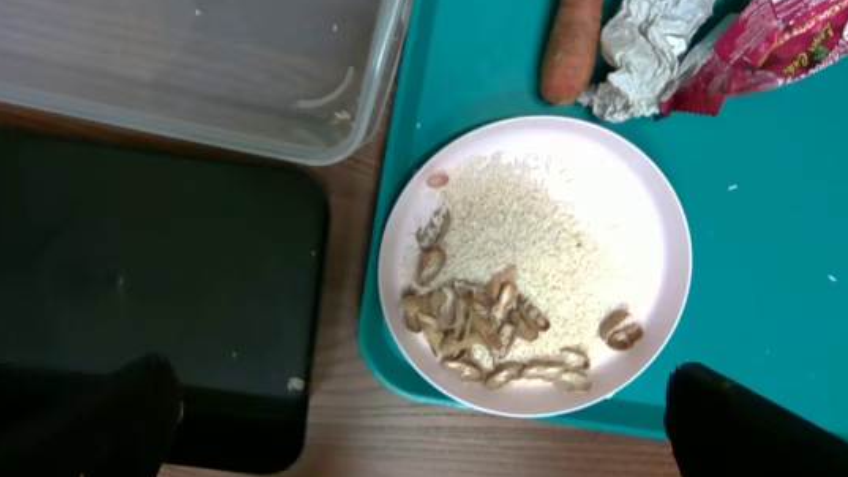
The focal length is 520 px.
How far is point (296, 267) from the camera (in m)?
0.32
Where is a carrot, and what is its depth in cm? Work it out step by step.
Location: (572, 48)
Endpoints: (559, 3), (600, 13)
Apparent size = √((600 − 559)² + (13 − 3)²) = 42 px
Actual size ≈ 2.2 cm
Depth = focal length × actual size / apparent size = 520 × 2.2 / 42 = 27.2 cm
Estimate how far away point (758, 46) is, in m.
0.28
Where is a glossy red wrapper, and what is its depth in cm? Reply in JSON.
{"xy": [818, 15], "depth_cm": 27.4}
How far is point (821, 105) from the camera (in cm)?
31.1
